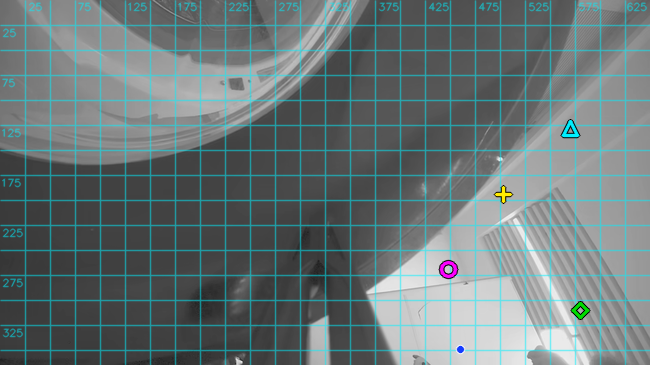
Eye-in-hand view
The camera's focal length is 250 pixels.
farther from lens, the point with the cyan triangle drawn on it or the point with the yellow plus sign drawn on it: The point with the yellow plus sign drawn on it
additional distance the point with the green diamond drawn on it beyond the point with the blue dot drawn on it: 0.20 m
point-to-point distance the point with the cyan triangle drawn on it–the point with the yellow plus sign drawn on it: 0.60 m
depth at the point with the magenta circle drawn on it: 2.08 m
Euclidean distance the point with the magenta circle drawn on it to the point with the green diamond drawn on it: 0.84 m
